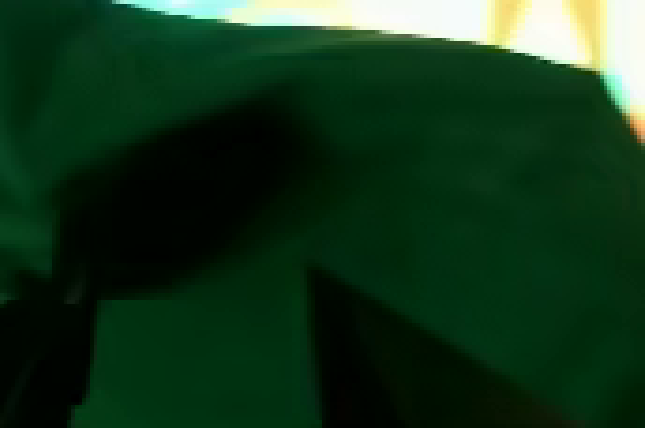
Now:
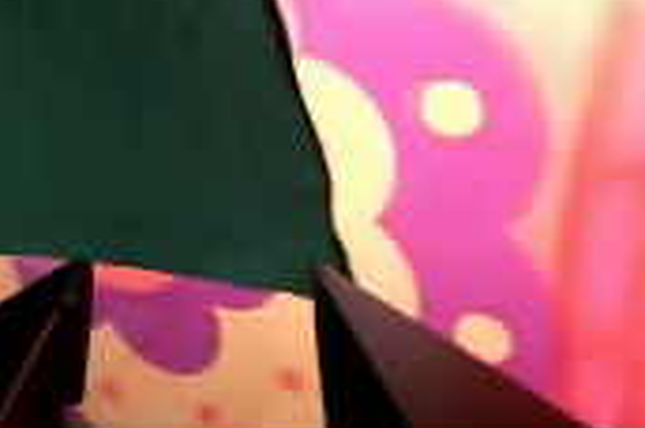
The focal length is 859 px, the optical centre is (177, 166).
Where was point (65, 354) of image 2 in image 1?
on the gripper
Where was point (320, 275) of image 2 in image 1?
on the gripper
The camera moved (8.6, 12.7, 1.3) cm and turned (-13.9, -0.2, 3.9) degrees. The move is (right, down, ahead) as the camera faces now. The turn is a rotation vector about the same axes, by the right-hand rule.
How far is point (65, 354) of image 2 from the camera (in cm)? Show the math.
Match in image 1: it moves with the camera, so can't triangulate
Depth ~ 17.3 cm
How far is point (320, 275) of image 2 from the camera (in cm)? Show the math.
Match in image 1: it moves with the camera, so can't triangulate
Depth ~ 18.7 cm
